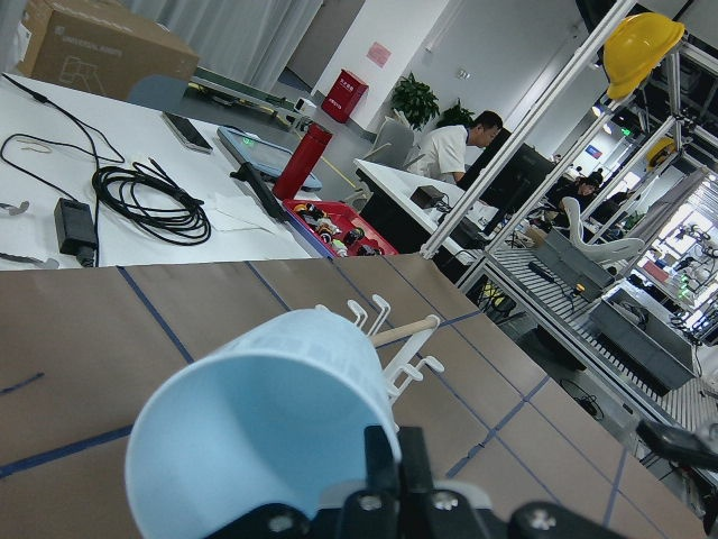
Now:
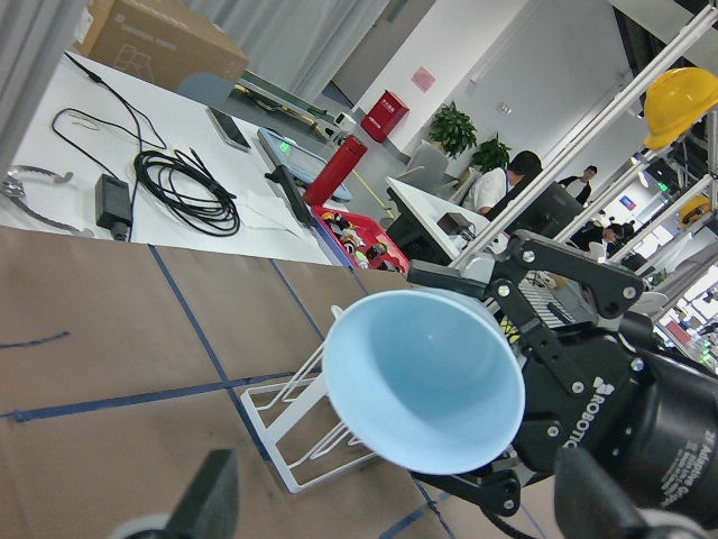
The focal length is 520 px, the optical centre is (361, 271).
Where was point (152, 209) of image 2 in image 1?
[117, 227]
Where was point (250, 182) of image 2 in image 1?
[216, 184]
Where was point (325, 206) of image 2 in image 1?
[297, 197]
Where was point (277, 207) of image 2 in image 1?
[247, 206]
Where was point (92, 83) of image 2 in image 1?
[38, 104]
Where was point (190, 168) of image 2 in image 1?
[152, 179]
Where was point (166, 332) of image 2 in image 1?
[148, 356]
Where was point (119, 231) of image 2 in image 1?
[85, 256]
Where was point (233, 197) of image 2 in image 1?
[201, 202]
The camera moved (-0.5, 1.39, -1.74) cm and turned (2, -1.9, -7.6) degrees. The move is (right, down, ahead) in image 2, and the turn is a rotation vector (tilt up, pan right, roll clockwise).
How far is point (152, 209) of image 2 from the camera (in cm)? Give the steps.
In image 1: (117, 227)
Lens distortion: small
With the camera's turn undone = (117, 227) rotated by (-2, 1.9, 7.6) degrees = (145, 216)
Parallax in x = 145 - 152 = -7 px, too small to triangulate
Depth by eye ~ 93.3 cm
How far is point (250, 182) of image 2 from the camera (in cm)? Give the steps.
In image 1: (216, 184)
Lens distortion: small
With the camera's turn undone = (216, 184) rotated by (-2, 1.9, 7.6) degrees = (247, 186)
Parallax in y = 186 - 182 = 4 px, too small to triangulate
Depth by eye ~ 128.9 cm
